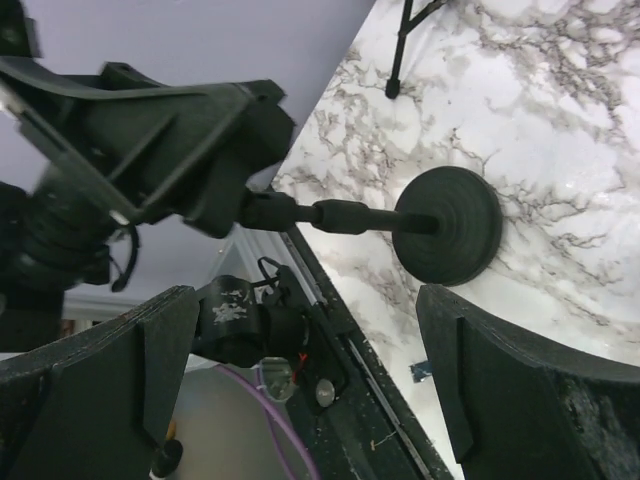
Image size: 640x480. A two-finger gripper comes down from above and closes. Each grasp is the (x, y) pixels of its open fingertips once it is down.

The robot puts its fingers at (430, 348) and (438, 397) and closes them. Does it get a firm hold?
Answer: Yes

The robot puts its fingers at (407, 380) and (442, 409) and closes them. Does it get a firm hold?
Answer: No

